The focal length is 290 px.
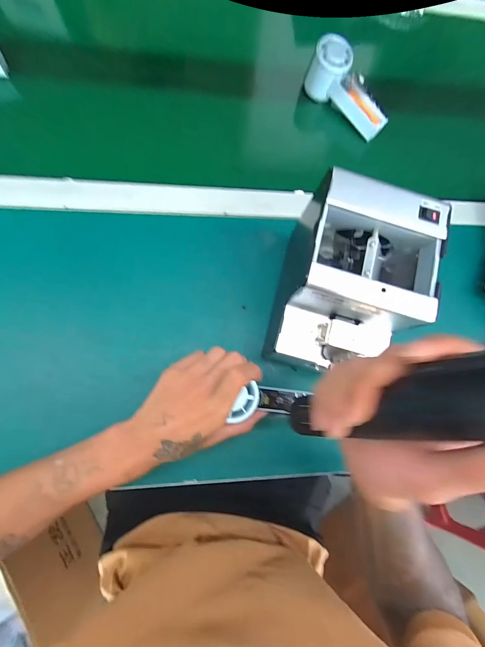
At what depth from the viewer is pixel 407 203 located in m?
0.284

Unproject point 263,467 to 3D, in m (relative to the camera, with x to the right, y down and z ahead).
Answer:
(0.026, 0.174, 0.353)

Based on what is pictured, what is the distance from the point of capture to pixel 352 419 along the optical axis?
0.605 feet

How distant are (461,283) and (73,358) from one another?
1018 millimetres

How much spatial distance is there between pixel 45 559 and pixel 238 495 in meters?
0.560

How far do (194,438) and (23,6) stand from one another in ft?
2.937

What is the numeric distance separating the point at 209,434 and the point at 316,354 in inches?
5.41

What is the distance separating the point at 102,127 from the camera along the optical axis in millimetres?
593

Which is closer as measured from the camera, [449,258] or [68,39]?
[449,258]

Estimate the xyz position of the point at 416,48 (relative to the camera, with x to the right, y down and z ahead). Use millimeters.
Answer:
(333, -525, 559)

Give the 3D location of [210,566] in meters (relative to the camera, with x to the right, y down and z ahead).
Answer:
(-0.038, 0.290, 0.348)

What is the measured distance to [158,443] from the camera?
28.5cm

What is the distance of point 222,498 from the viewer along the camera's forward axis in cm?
52.2

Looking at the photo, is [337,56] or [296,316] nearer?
[296,316]

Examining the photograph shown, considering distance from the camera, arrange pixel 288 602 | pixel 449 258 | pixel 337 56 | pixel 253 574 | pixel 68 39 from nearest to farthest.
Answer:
pixel 288 602 < pixel 253 574 < pixel 337 56 < pixel 449 258 < pixel 68 39

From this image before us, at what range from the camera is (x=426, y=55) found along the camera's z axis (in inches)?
21.87

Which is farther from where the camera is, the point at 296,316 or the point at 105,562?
the point at 105,562

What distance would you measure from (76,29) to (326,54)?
58.7cm

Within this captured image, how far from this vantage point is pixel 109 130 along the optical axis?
0.602 m

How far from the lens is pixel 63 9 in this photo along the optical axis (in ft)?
1.919

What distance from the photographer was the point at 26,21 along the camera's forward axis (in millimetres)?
611

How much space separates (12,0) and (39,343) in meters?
0.757

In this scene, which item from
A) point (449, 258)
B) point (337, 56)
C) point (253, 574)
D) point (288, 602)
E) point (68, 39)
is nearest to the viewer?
point (288, 602)
